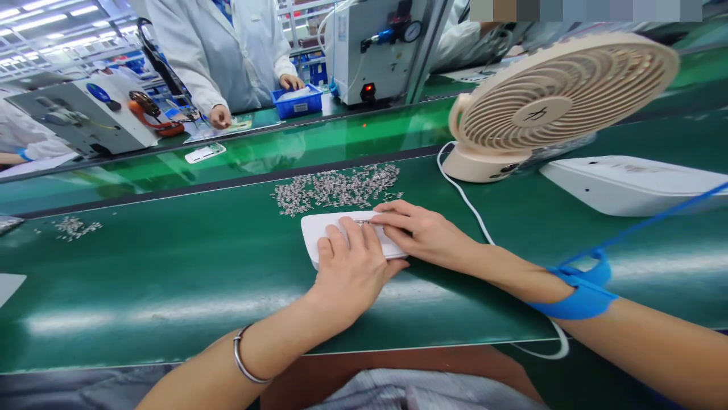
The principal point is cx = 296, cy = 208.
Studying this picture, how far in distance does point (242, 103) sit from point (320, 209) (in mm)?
846

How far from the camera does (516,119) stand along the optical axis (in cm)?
21.1

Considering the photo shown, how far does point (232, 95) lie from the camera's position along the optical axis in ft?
2.51

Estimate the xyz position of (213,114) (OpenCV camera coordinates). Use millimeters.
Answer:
(-247, -368, 541)

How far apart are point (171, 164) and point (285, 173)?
0.66 meters

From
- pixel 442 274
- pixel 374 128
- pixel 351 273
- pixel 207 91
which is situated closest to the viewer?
pixel 351 273

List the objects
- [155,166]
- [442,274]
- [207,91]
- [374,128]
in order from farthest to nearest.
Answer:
[155,166] → [374,128] → [207,91] → [442,274]

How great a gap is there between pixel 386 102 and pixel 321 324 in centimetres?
80.6

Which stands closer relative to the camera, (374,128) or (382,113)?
(382,113)

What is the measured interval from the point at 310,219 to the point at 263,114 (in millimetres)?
889

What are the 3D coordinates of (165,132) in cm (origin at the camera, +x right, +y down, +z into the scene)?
(-55.5, -42.1, 77.0)

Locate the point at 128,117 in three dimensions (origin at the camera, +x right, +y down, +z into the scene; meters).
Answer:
(-0.605, -0.431, 0.655)

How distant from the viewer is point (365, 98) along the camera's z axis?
588mm

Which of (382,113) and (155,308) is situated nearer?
(155,308)

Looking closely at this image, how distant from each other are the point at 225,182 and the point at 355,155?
58.5cm

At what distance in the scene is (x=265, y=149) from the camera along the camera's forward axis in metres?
0.93

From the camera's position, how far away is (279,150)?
40.35 inches

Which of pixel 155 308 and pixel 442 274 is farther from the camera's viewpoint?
pixel 155 308

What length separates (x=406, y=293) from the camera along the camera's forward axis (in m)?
0.20

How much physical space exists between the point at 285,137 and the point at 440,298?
3.271 ft

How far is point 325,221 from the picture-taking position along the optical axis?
0.24 m

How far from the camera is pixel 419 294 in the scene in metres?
0.20

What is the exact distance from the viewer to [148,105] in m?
0.66
